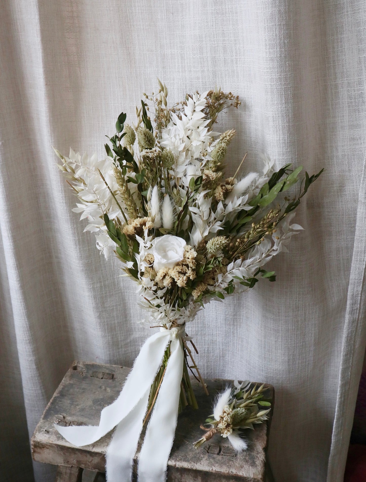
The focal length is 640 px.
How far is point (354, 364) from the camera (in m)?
0.957
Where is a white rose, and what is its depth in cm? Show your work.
Pixel: (167, 251)
Opposite edges: (153, 266), (179, 237)
Apparent size = sqrt((179 - 153)^2 + (266 - 237)^2) = 39 px
Physical size ≈ 5.0 cm
Distance = focal length * physical size / apparent size = 640 * 5.0 / 39 = 82.1 cm
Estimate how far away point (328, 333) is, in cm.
102.2
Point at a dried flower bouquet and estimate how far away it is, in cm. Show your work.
Pixel: (183, 222)
Opposite edges: (165, 465), (186, 95)
Apparent size = sqrt((186 - 165)^2 + (465 - 95)^2) = 371 px
Physical size ≈ 50.4 cm
Distance = focal length * physical size / apparent size = 640 * 50.4 / 371 = 86.9 cm
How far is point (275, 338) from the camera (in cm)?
101.4
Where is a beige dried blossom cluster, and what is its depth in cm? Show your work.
Pixel: (178, 271)
Opposite edges: (159, 287), (196, 254)
Apparent size = sqrt((196 - 159)^2 + (287 - 254)^2) = 50 px
Physical size ≈ 6.3 cm
Distance = focal length * physical size / apparent size = 640 * 6.3 / 50 = 80.6 cm
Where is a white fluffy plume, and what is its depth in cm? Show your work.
Pixel: (155, 207)
Opposite edges: (154, 186), (157, 227)
Apparent size = sqrt((157 - 154)^2 + (227 - 186)^2) = 41 px
Physical size ≈ 5.3 cm
Distance = focal length * physical size / apparent size = 640 * 5.3 / 41 = 82.7 cm
